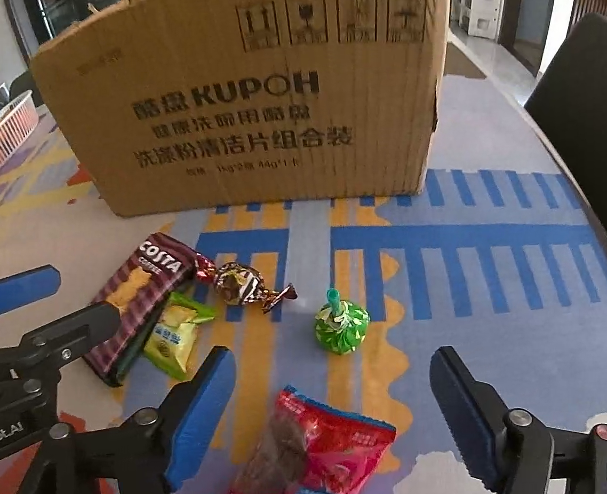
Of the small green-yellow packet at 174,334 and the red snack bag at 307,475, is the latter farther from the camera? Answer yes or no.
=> no
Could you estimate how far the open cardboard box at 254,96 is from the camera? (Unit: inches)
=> about 6.0 inches
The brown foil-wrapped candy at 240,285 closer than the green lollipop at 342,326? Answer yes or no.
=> no
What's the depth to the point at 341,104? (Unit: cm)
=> about 15.4 centimeters
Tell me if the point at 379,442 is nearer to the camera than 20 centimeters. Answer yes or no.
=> yes
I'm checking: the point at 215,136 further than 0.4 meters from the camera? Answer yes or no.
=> no
